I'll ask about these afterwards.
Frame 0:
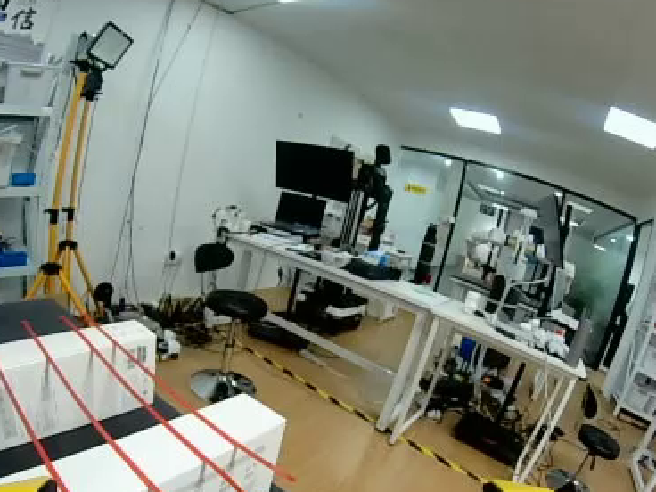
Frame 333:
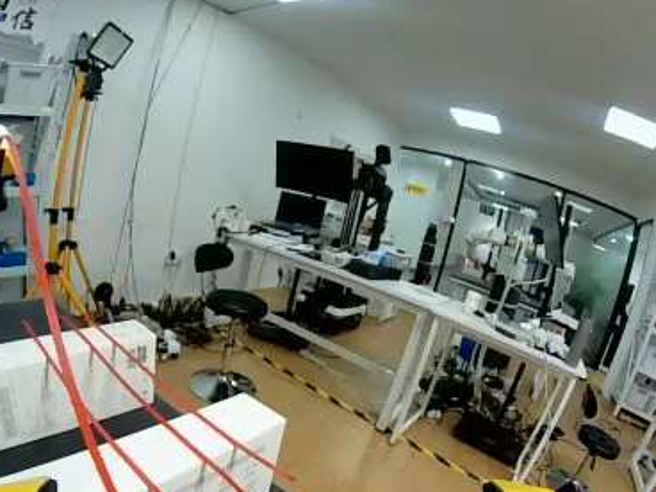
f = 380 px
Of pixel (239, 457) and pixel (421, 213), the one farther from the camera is pixel (421, 213).
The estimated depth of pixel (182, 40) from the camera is 2.5 meters.
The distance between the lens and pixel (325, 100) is 4.3 meters.
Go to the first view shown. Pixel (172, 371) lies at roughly 1.9 meters from the camera.
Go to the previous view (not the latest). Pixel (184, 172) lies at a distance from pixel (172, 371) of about 1.7 meters.
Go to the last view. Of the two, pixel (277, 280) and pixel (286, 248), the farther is pixel (277, 280).
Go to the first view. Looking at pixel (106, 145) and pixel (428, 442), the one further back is pixel (106, 145).
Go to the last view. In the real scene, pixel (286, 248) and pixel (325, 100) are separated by 2.7 meters, point to point.
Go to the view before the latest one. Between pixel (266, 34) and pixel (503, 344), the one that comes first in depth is pixel (503, 344).
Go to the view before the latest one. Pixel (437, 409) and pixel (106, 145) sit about 2.9 meters from each other.
